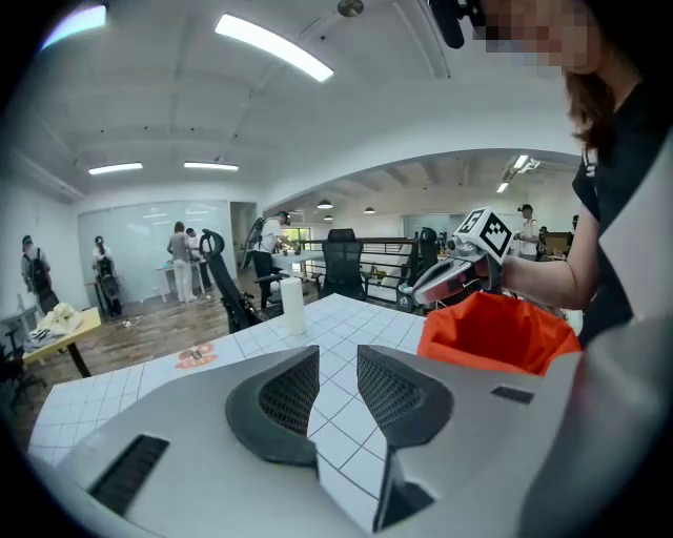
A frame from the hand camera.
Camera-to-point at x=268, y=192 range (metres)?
From the viewpoint of this photo, the point at x=268, y=192 is 4.49 m away.
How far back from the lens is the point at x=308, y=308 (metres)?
The point at x=308, y=308 lies at roughly 0.66 m from the camera.
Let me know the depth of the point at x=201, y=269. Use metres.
Measured from the camera, the point at x=201, y=269 is 3.21 m away.
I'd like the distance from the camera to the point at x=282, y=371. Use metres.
The distance from the camera to the point at x=282, y=371 is 0.07 m.
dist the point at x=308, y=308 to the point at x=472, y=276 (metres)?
The actual distance between the point at x=308, y=308 and the point at x=472, y=276 is close to 0.59 m.
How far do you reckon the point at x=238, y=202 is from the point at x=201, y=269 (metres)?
The point at x=238, y=202 and the point at x=201, y=269 are 2.38 m apart.
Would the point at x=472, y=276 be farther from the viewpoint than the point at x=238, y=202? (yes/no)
No.
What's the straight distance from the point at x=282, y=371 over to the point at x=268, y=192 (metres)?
The Euclidean distance from the point at x=282, y=371 to the point at x=268, y=192 measures 5.48 m.
